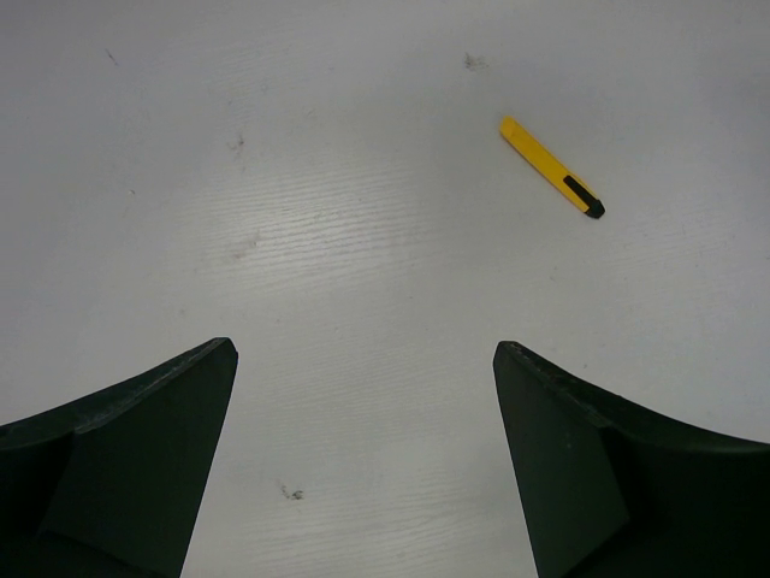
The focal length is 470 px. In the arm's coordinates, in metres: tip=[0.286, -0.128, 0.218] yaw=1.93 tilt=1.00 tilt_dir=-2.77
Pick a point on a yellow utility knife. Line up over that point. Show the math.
Yellow utility knife: at (514, 133)
Going straight down, the gripper lands at: (381, 350)
Gap right in the image ≈ 0.100 m
Gap up in the image ≈ 0.161 m
Image right, in the arm's axes = (cos(yaw), sin(yaw)) = (cos(1.93), sin(1.93)) = (-0.352, 0.936)
Image up, in the arm's axes = (-sin(yaw), cos(yaw)) = (-0.936, -0.352)
Move = gap right * image right + gap up * image up = 0.100 * (-0.352, 0.936) + 0.161 * (-0.936, -0.352) = (-0.186, 0.037) m
Target = tip + move = (0.286, -0.128) + (-0.186, 0.037) = (0.100, -0.091) m
Length of the move = sqrt((-0.186)^2 + 0.037^2) = 0.190 m
Lined up to begin with (within 0.02 m)? 0.190 >= 0.02, so no
